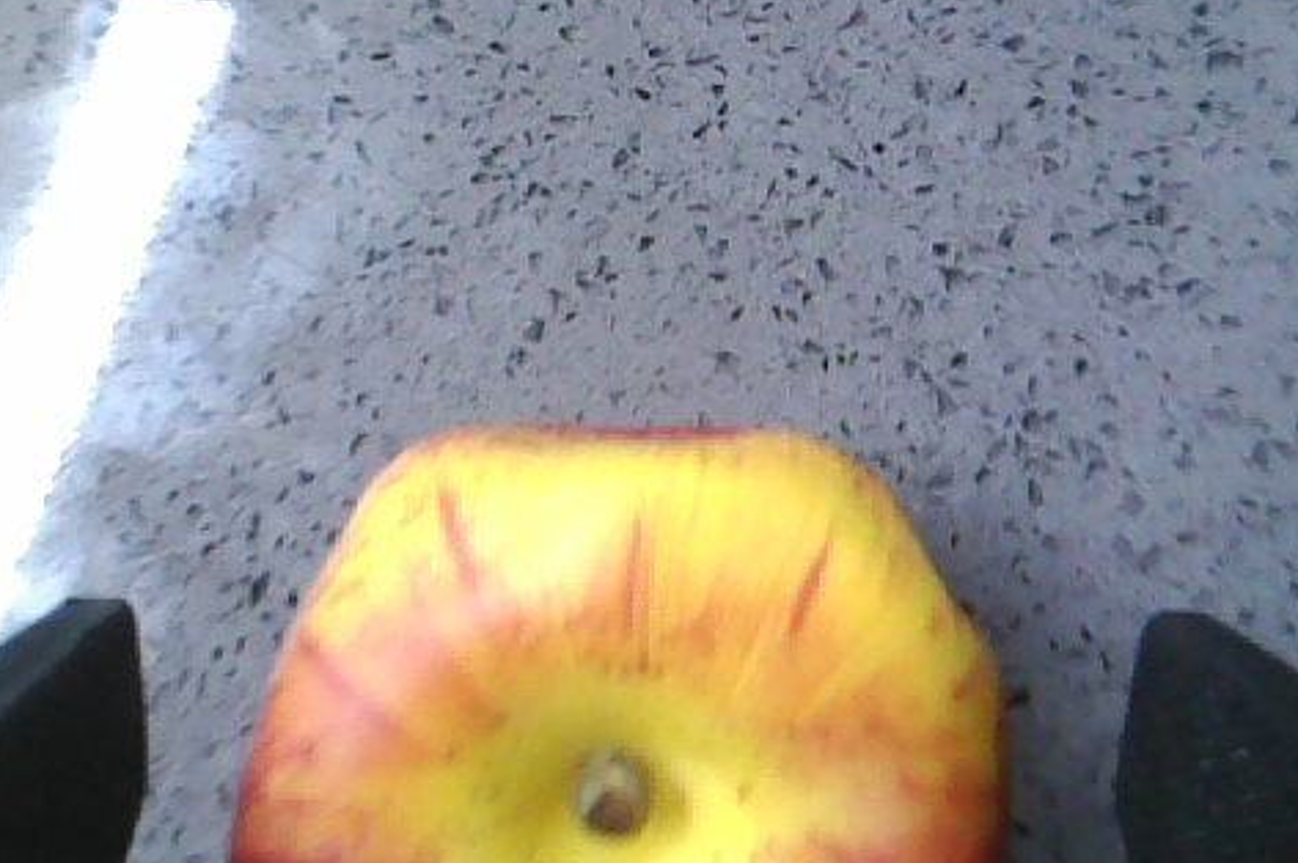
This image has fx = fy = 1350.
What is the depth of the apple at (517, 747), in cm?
11.4
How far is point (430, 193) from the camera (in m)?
0.189
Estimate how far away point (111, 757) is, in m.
0.110
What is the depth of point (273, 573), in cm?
18.0
